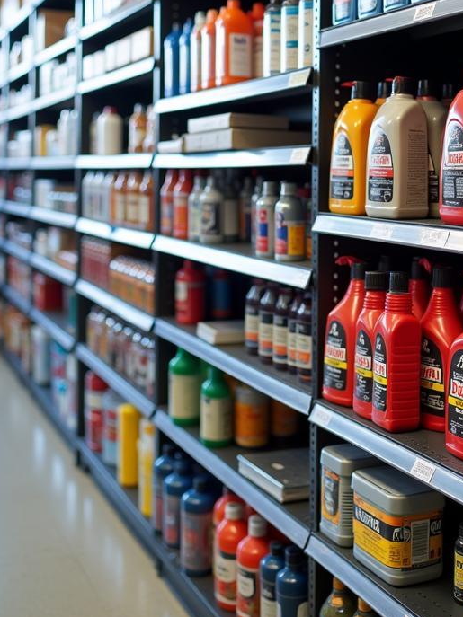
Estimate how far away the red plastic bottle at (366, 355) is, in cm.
198.6
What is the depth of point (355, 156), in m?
2.053
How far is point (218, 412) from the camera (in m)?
2.951
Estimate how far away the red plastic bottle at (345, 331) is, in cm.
208.6
